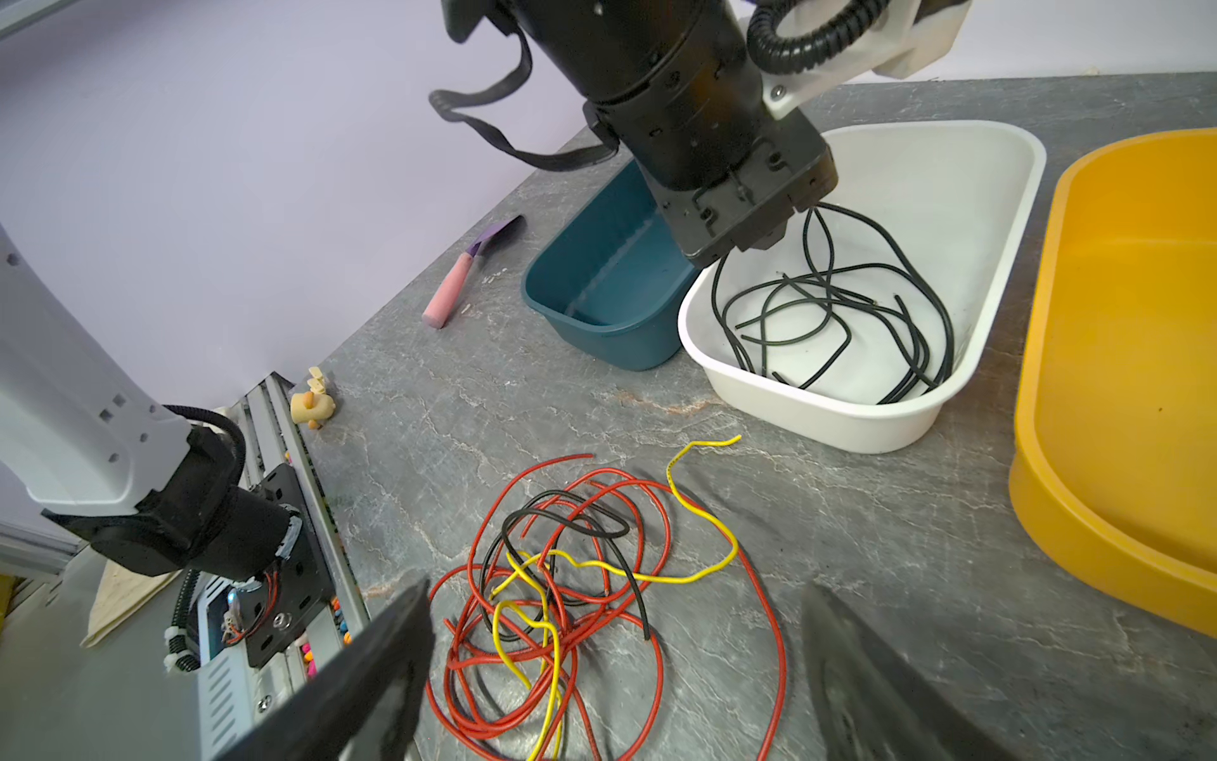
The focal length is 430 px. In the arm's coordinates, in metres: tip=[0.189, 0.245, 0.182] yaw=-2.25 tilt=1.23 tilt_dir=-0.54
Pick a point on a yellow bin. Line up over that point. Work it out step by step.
Yellow bin: at (1113, 474)
Going straight down, the gripper lands at: (738, 700)
Error right in the picture: about 0.198 m
Error up in the picture: about 0.075 m
Picture right, in the arm's axes = (cos(yaw), sin(yaw)) = (cos(-2.25), sin(-2.25)) = (-0.628, -0.778)
Picture up, in the arm's axes = (-sin(yaw), cos(yaw)) = (0.778, -0.628)
Move = error right * picture right + error up * picture up = 0.198 * (-0.628, -0.778) + 0.075 * (0.778, -0.628) = (-0.066, -0.201) m
Goal = tip + move = (0.189, 0.245) + (-0.066, -0.201) = (0.123, 0.044) m
Distance to move = sqrt((-0.066)^2 + (-0.201)^2) = 0.212 m
Lined up before the move (within 0.02 m)? 0.212 >= 0.02, so no
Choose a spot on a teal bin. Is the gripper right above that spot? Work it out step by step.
Teal bin: at (606, 283)
Going straight down, the gripper lands at: (738, 700)
Error right in the picture: about -0.068 m
Error up in the picture: about 0.334 m
Picture right, in the arm's axes = (cos(yaw), sin(yaw)) = (cos(-2.25), sin(-2.25)) = (-0.628, -0.778)
Picture up, in the arm's axes = (-sin(yaw), cos(yaw)) = (0.778, -0.628)
Move = error right * picture right + error up * picture up = -0.068 * (-0.628, -0.778) + 0.334 * (0.778, -0.628) = (0.303, -0.157) m
Goal = tip + move = (0.189, 0.245) + (0.303, -0.157) = (0.492, 0.088) m
Distance to move = sqrt(0.303^2 + (-0.157)^2) = 0.341 m
Lined up (within 0.02 m)? 0.341 >= 0.02, so no
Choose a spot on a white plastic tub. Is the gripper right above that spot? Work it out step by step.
White plastic tub: at (944, 181)
Going straight down, the gripper lands at: (738, 700)
Error right in the picture: about 0.218 m
Error up in the picture: about 0.287 m
Picture right, in the arm's axes = (cos(yaw), sin(yaw)) = (cos(-2.25), sin(-2.25)) = (-0.628, -0.778)
Picture up, in the arm's axes = (-sin(yaw), cos(yaw)) = (0.778, -0.628)
Move = error right * picture right + error up * picture up = 0.218 * (-0.628, -0.778) + 0.287 * (0.778, -0.628) = (0.086, -0.350) m
Goal = tip + move = (0.189, 0.245) + (0.086, -0.350) = (0.275, -0.105) m
Distance to move = sqrt(0.086^2 + (-0.350)^2) = 0.360 m
Lined up (within 0.02 m)? 0.360 >= 0.02, so no
